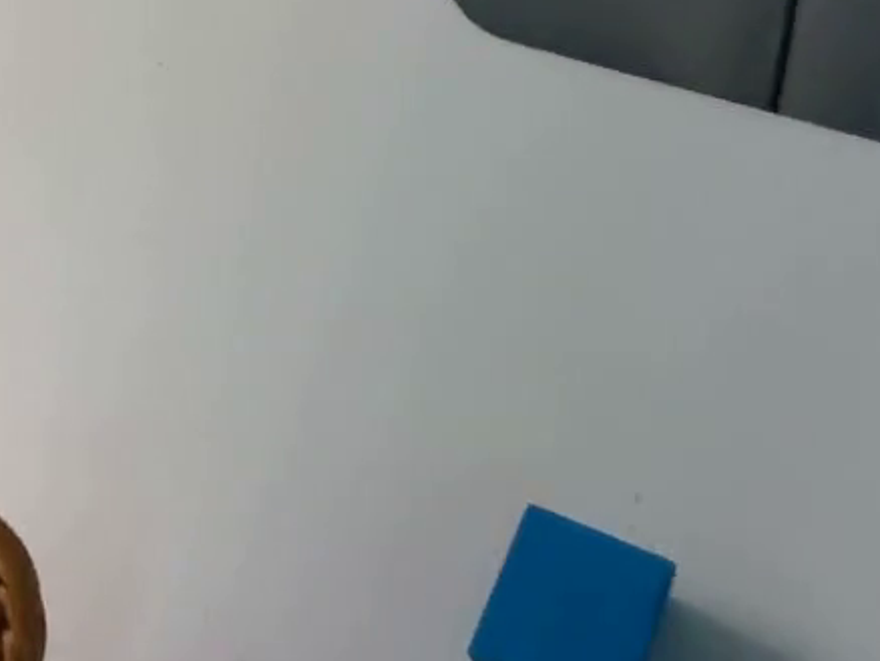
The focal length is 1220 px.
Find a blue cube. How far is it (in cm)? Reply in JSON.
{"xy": [571, 611], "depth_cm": 35.7}
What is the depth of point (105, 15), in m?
0.524
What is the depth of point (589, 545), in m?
0.363
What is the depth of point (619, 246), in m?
0.451
